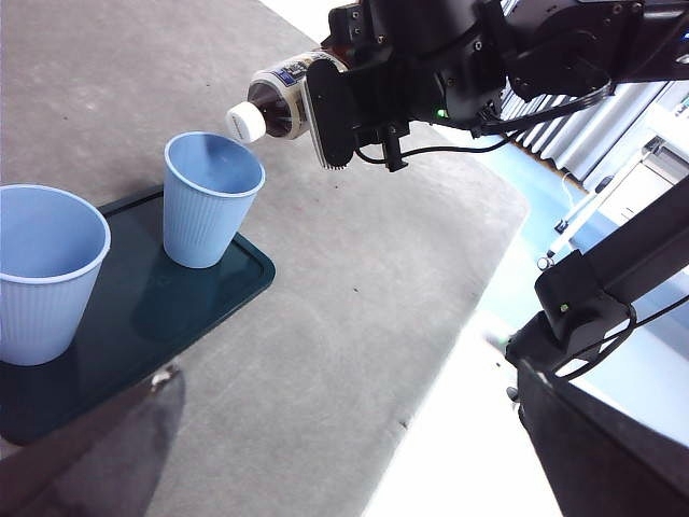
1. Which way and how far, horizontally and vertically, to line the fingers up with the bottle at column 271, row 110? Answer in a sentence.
In the wrist camera view, aligning the jaws with the bottle at column 271, row 110 takes a move of 7.1 cm left and 4.3 cm up.
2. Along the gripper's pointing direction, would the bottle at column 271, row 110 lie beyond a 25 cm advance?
Yes.
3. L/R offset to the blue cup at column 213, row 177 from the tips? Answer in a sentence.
To be in line with the blue cup at column 213, row 177, the fingertips should slide 13.4 cm left.
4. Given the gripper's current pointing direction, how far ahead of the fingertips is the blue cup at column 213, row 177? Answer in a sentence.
Along the tool axis, the blue cup at column 213, row 177 sits beyond the tool tip by 36.2 cm.
